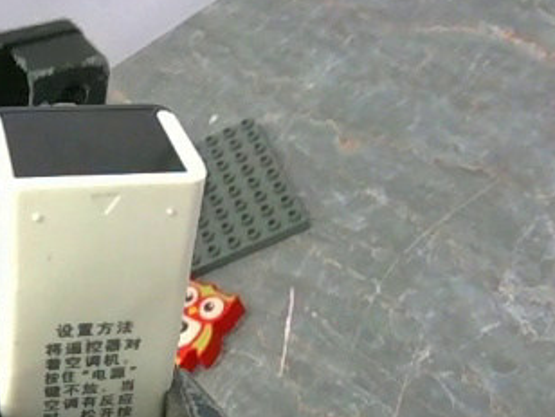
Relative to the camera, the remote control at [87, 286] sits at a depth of 11 centimeters.
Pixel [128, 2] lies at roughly 82 centimeters from the camera.
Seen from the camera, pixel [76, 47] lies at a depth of 18 centimeters.
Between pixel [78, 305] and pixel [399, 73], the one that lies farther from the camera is pixel [399, 73].
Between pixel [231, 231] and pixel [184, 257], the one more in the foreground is pixel [184, 257].
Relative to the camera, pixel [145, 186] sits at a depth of 10 centimeters.
